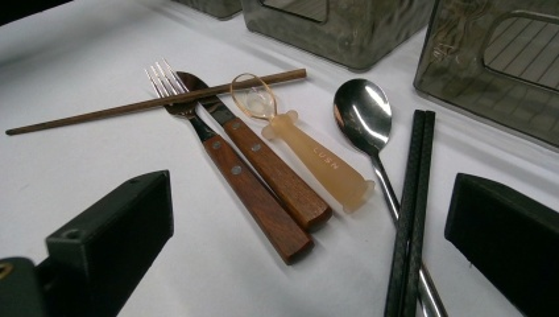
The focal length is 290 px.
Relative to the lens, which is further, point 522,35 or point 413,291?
point 522,35

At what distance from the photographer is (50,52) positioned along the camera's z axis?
34.1cm

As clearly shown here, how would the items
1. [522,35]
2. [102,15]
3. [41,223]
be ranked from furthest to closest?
1. [102,15]
2. [522,35]
3. [41,223]

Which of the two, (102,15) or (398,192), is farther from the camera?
(102,15)

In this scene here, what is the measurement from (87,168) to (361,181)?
7.23 inches

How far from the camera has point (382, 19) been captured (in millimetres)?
202

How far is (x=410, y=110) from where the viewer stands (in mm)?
189

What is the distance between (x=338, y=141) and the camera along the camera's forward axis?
18.0 centimetres

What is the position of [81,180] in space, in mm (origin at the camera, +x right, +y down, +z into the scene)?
(-134, 15, 192)

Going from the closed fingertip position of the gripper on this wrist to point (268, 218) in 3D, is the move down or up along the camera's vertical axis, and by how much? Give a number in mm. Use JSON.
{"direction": "down", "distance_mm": 23}

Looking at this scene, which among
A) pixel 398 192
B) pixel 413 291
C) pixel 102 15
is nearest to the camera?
pixel 413 291

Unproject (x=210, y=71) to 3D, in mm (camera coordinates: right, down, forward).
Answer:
(-62, -78, 257)

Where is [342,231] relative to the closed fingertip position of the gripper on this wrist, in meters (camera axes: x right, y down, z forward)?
(0.022, 0.030, 0.029)

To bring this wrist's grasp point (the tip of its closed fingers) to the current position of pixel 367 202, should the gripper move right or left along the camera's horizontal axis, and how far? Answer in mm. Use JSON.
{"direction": "right", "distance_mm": 37}

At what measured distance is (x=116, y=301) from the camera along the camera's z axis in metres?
0.062

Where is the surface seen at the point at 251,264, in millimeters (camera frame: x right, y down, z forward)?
(-13, 51, 137)

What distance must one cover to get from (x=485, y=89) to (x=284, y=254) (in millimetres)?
145

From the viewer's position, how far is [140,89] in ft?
0.840

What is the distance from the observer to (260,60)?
25.7cm

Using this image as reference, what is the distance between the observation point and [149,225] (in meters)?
0.074

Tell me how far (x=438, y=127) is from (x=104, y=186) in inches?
8.43

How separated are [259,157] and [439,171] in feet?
0.328

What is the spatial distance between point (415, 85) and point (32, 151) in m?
0.290

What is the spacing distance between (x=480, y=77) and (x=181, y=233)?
18.6 cm

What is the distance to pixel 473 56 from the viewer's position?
15.6 centimetres

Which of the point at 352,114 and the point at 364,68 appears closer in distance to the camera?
the point at 352,114

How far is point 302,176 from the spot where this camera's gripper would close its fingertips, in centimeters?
5.2
